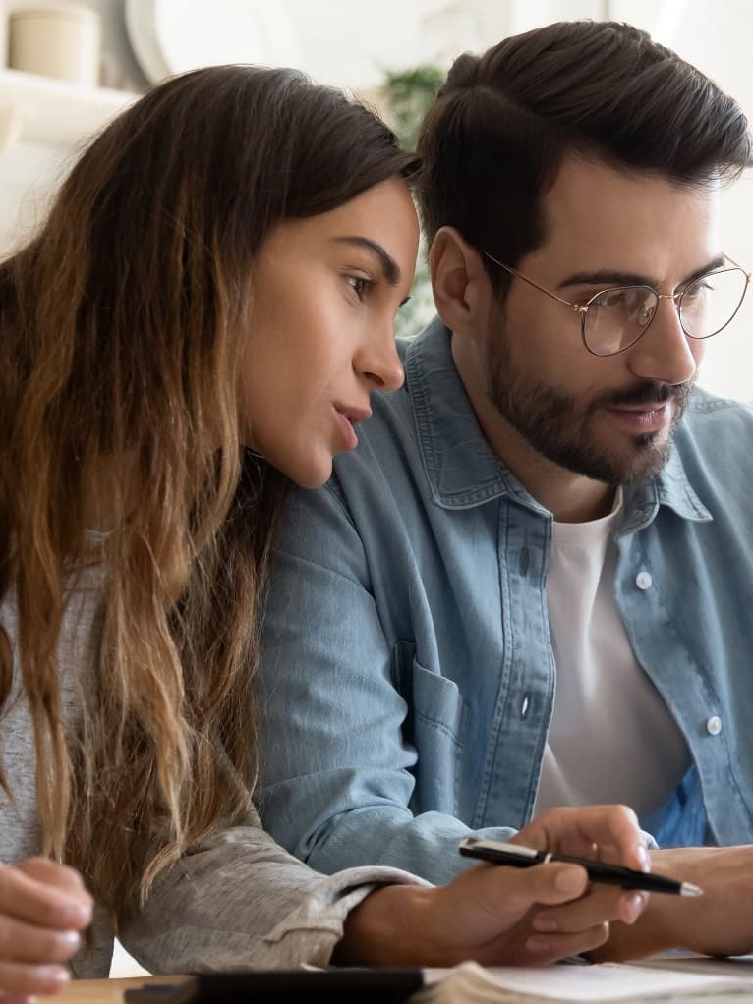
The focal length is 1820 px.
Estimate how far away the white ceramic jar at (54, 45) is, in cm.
282.4
